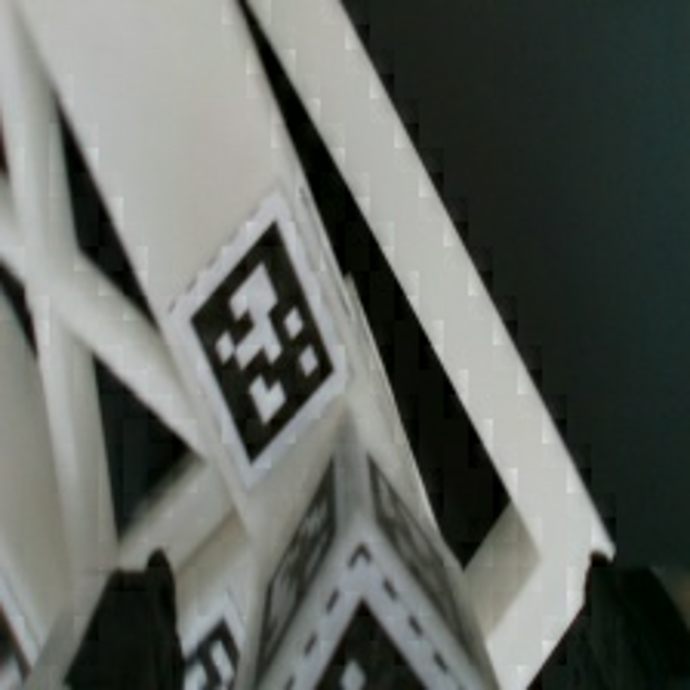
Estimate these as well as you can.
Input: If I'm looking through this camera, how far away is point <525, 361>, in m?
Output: roughly 0.200 m
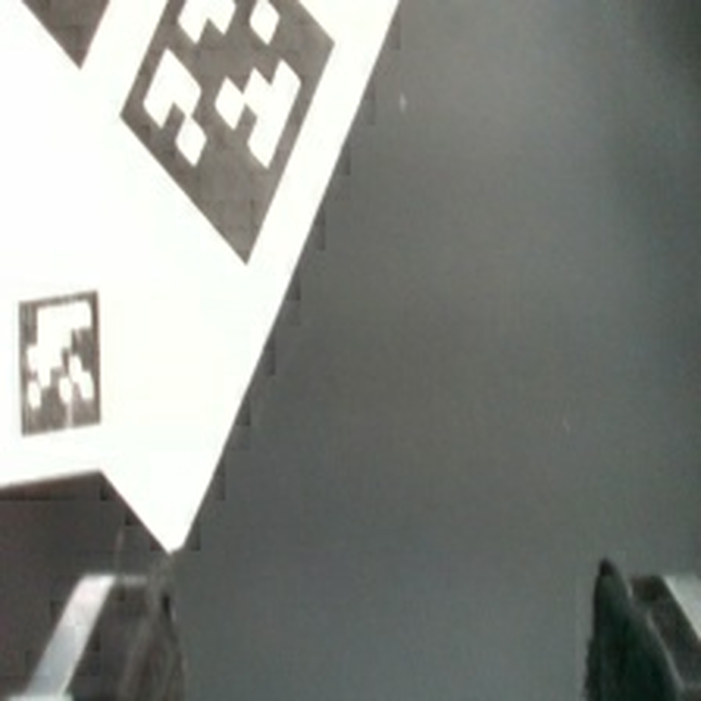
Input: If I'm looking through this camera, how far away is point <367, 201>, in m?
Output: roughly 0.151 m
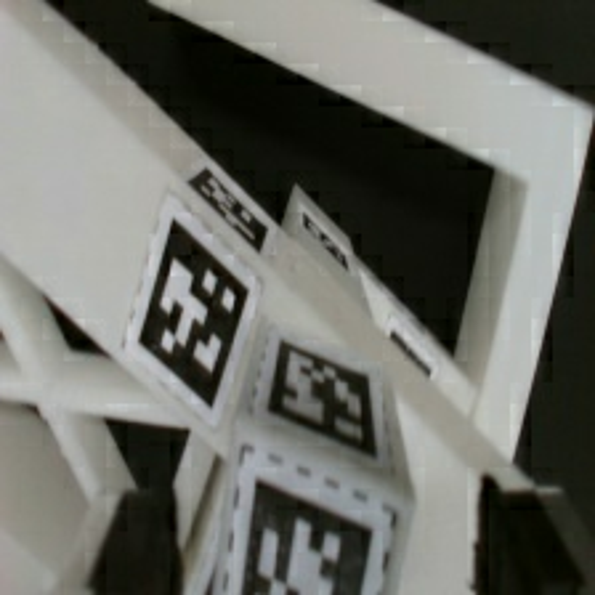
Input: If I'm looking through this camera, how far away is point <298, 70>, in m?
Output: roughly 0.157 m
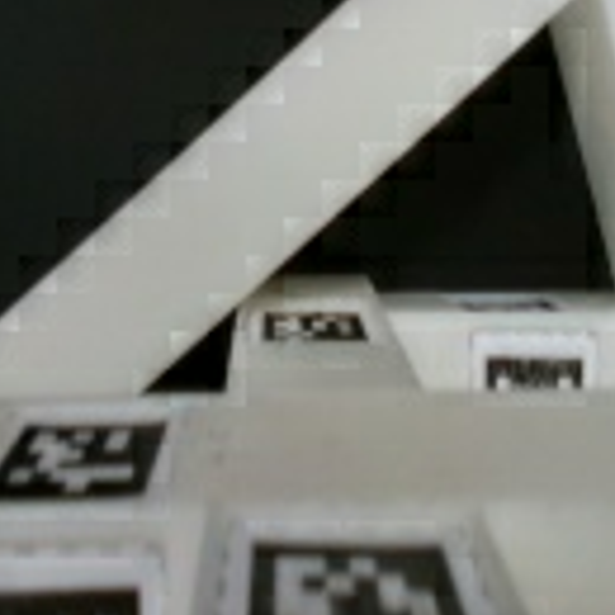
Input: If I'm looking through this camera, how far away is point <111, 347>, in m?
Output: roughly 0.147 m
